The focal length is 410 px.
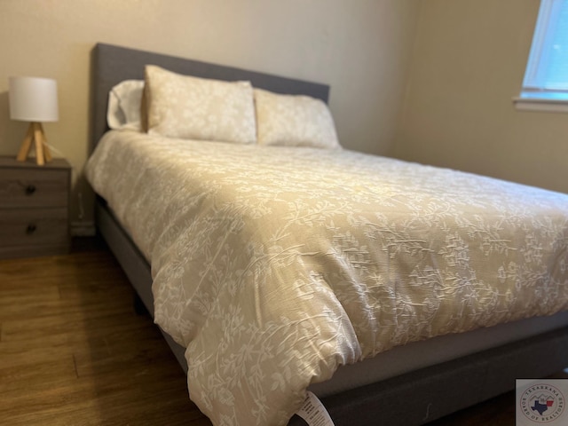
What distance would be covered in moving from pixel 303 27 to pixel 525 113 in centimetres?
155

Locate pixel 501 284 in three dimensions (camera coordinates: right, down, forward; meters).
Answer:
(0.59, 0.19, 1.12)

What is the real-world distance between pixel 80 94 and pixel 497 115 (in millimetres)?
2608

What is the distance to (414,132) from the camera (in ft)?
11.2

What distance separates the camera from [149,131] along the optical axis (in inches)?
84.2

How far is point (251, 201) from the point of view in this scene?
97 cm

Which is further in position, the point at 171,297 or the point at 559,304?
the point at 559,304

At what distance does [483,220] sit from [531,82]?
6.33 ft

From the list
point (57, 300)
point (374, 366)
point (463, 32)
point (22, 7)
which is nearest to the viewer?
point (374, 366)

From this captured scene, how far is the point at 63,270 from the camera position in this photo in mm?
2008

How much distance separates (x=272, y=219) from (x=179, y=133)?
1465 mm

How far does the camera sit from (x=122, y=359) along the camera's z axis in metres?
1.40

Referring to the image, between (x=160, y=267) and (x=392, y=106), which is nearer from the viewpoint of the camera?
(x=160, y=267)

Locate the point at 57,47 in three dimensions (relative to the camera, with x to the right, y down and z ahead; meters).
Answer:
(-1.21, -0.88, 2.20)

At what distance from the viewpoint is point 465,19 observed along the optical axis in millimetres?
2969

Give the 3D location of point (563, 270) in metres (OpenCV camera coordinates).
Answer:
(0.86, 0.18, 1.28)

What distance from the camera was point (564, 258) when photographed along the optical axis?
1.28m

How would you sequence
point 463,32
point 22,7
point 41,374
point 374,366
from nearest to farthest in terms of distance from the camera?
point 374,366, point 41,374, point 22,7, point 463,32

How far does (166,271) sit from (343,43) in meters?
2.54

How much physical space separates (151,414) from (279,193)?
0.73m

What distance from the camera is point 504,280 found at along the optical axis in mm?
1128

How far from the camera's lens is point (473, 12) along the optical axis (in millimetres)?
2912

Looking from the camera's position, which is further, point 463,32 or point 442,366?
point 463,32
